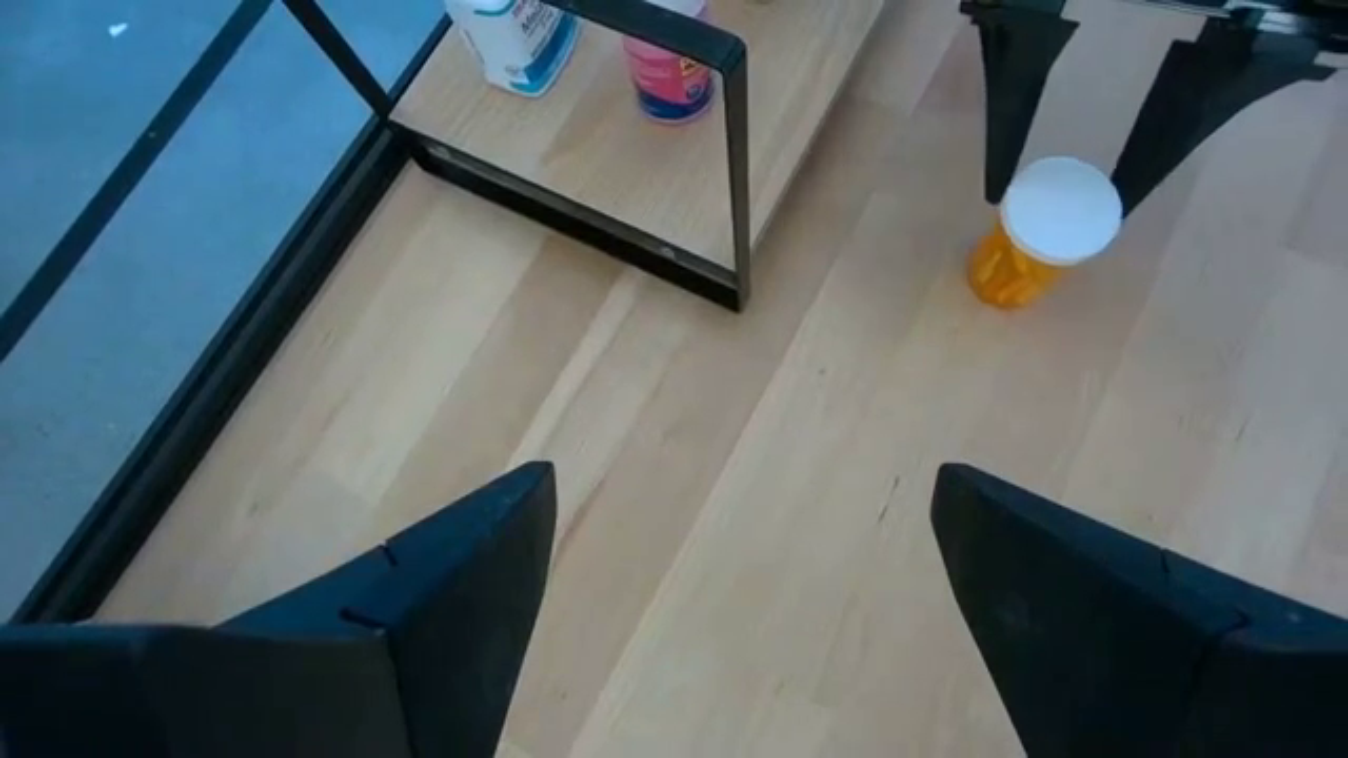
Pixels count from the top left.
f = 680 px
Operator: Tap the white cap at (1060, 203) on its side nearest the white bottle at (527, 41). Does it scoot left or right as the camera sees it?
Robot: Right.
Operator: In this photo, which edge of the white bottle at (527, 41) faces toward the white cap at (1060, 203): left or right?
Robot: Right.
